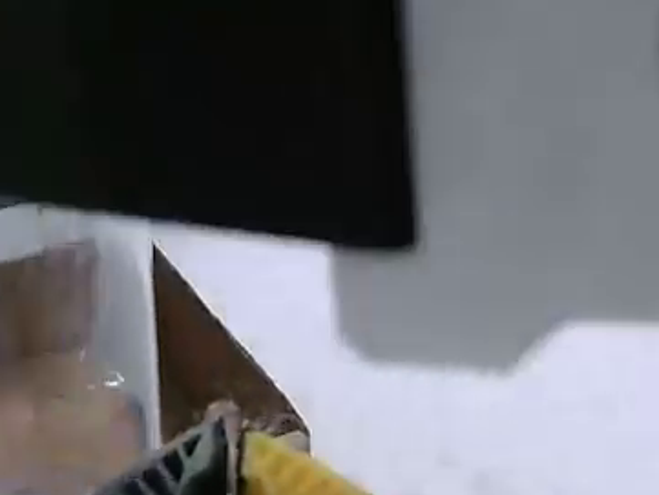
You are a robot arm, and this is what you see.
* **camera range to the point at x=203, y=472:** 0.117 m
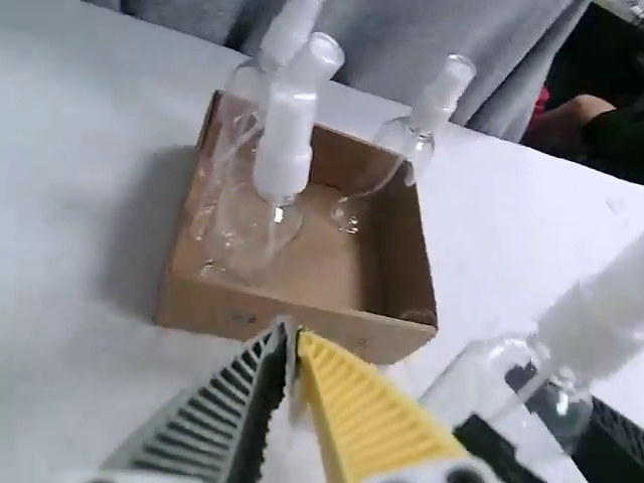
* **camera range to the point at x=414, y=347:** 0.278 m
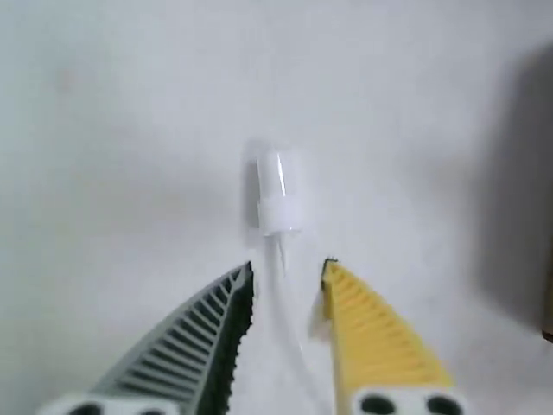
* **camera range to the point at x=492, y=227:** 0.198 m
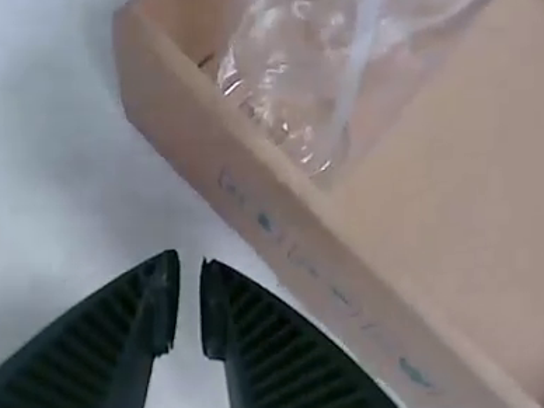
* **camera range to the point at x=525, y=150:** 0.188 m
